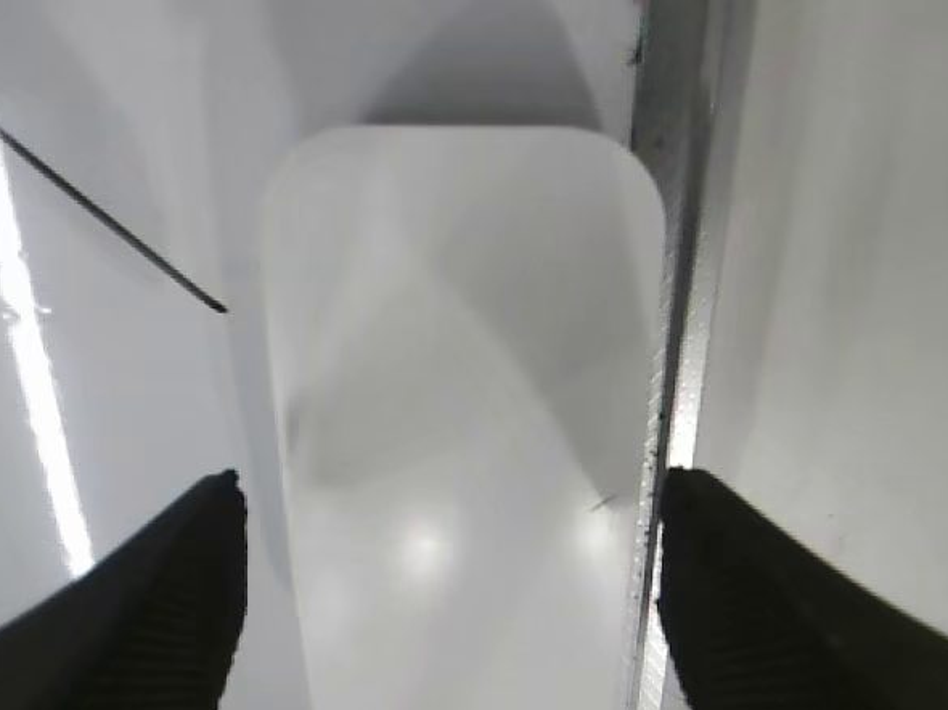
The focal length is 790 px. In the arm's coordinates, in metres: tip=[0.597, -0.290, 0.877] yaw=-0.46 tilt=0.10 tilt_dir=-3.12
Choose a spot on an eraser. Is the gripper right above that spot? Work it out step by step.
Eraser: pixel (463, 436)
Going straight down, the gripper lands at: (457, 445)
Offset right in the image ≈ 0.001 m
Offset up in the image ≈ 0.002 m
Image right, in the arm's axes = (cos(yaw), sin(yaw)) = (cos(-0.46), sin(-0.46)) = (0.896, -0.444)
Image up, in the arm's axes = (-sin(yaw), cos(yaw)) = (0.444, 0.896)
Move = offset right · image right + offset up · image up = 0.001 · (0.896, -0.444) + 0.002 · (0.444, 0.896) = (0.002, 0.001) m
New position = tip + move = (0.597, -0.290) + (0.002, 0.001) = (0.599, -0.289) m
Length of the move = √(0.002² + 0.001²) = 0.002 m
Lined up (within 0.02 m)? 0.002 < 0.02, so yes
